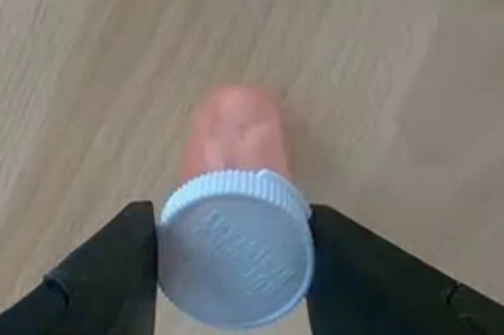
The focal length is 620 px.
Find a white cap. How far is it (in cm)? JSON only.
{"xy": [237, 246], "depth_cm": 9.4}
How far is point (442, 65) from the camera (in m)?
0.149
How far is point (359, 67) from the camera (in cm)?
15.2
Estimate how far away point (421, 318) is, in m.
0.067
